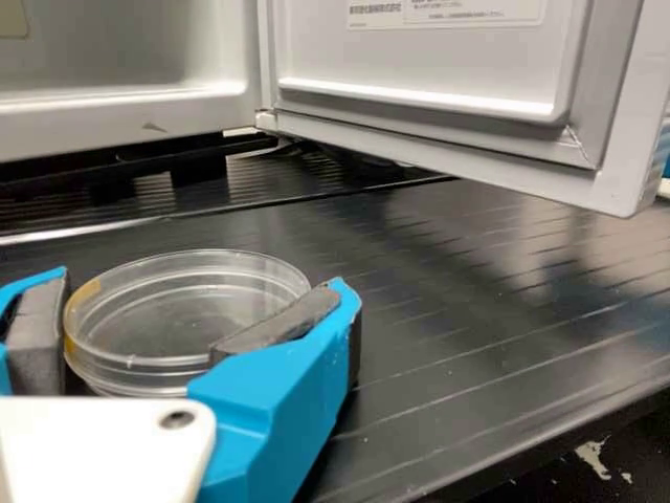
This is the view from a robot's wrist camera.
measured depth of the black ribbed counter @ x=493, y=314:
218 millimetres
depth to pixel x=398, y=263:
267 millimetres
pixel x=183, y=189 distance from viewpoint:
402 millimetres
